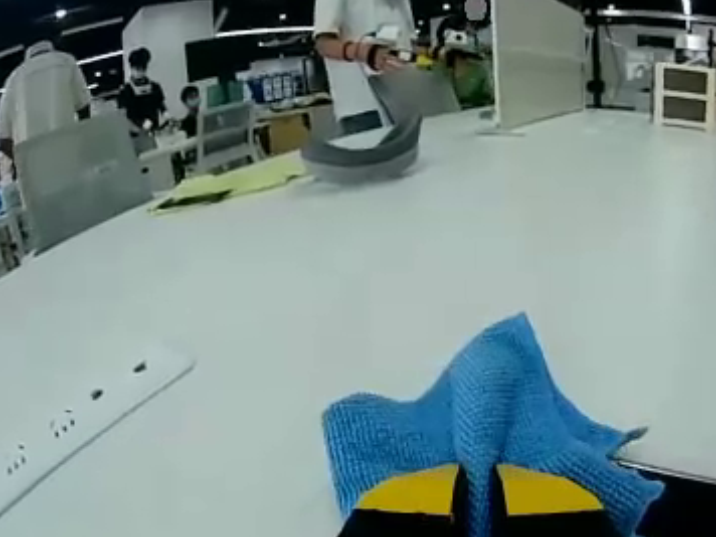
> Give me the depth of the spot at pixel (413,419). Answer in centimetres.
12.8
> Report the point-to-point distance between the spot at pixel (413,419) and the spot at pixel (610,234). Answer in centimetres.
25.0
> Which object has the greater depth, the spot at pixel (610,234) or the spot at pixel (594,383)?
spot at pixel (610,234)
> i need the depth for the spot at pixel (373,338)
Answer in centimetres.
21.8
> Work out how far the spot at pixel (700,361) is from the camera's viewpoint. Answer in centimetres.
14.4
